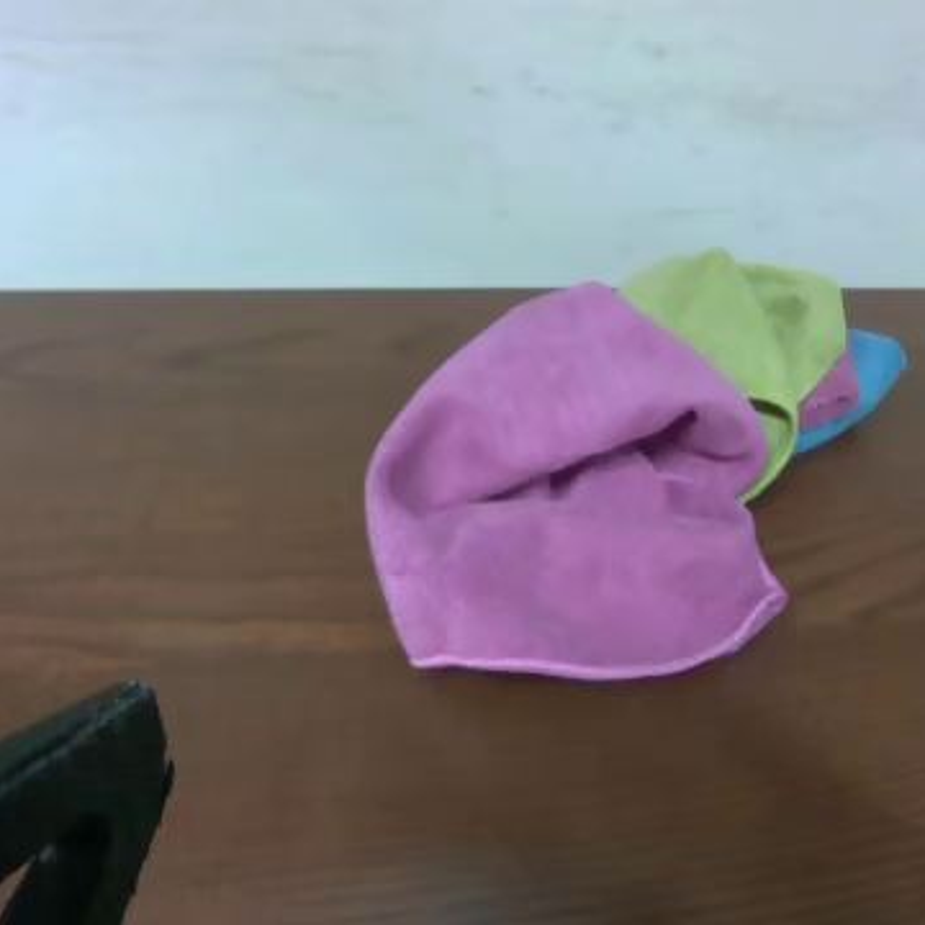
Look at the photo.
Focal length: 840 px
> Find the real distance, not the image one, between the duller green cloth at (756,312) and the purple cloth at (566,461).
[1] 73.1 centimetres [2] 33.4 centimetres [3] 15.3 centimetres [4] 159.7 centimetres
[3] 15.3 centimetres
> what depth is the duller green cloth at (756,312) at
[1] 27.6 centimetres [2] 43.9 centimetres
[2] 43.9 centimetres
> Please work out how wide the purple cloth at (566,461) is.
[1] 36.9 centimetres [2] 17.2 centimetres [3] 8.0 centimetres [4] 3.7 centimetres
[2] 17.2 centimetres
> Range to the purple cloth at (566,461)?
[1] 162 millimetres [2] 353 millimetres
[2] 353 millimetres
